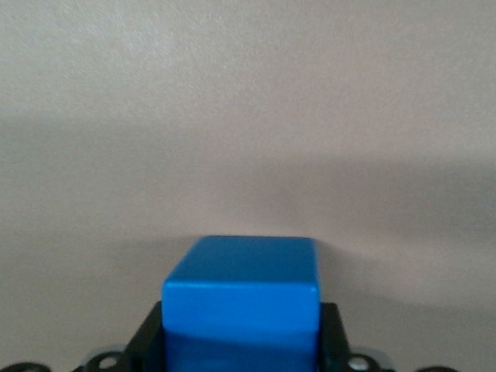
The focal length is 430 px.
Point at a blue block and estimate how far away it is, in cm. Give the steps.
Location: (241, 296)
Endpoints: (164, 327), (317, 333)
Span in pixels = √((317 - 164)² + (333 - 327)²) = 153 px
Physical span ≈ 4.8 cm
Depth = focal length × physical span / span in pixels = 430 × 4.8 / 153 = 13.5 cm
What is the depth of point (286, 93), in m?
0.17
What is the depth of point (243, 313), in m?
0.13
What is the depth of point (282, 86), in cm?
16.6
